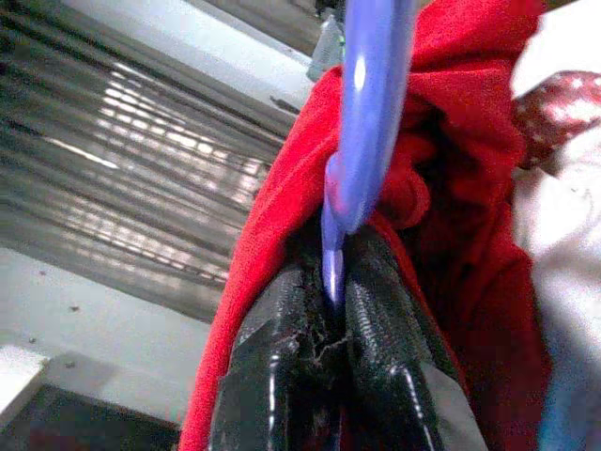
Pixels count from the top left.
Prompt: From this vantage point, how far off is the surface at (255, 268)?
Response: about 0.076 m

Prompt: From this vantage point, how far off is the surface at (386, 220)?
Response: about 0.096 m

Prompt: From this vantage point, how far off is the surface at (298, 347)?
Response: about 0.061 m

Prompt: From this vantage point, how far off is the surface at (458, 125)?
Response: about 0.101 m

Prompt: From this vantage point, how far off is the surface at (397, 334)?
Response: about 0.061 m

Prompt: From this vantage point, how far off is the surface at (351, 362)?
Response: about 0.063 m

